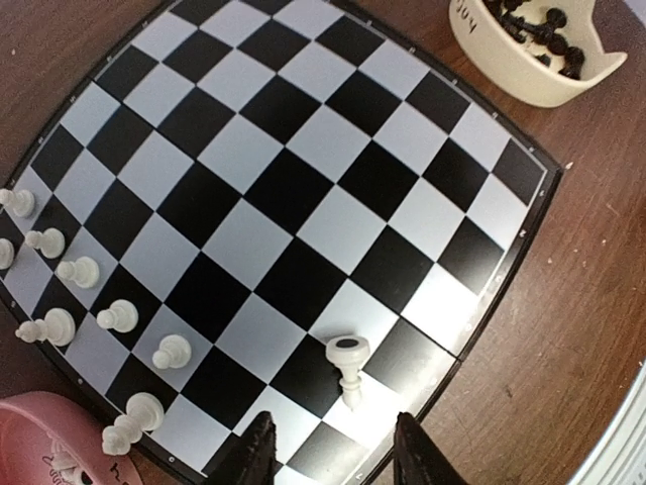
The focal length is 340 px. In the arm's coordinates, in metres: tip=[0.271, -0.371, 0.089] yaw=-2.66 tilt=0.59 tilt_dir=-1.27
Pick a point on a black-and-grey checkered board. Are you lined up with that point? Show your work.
Black-and-grey checkered board: pixel (273, 179)
Going straight down, the gripper lands at: (320, 383)
Gap right in the picture: about -0.025 m
Gap up in the picture: about 0.097 m
Picture right, in the arm's axes = (cos(yaw), sin(yaw)) = (cos(-2.66), sin(-2.66)) = (-0.886, -0.463)
Picture up, in the arm's axes = (-sin(yaw), cos(yaw)) = (0.463, -0.886)
Move = gap right * picture right + gap up * picture up = -0.025 * (-0.886, -0.463) + 0.097 * (0.463, -0.886) = (0.067, -0.074) m
Goal = tip + move = (0.271, -0.371) + (0.067, -0.074) = (0.338, -0.445) m
Length of the move = sqrt(0.067^2 + (-0.074)^2) = 0.100 m
Lined up (within 0.02 m)? 0.100 >= 0.02, so no
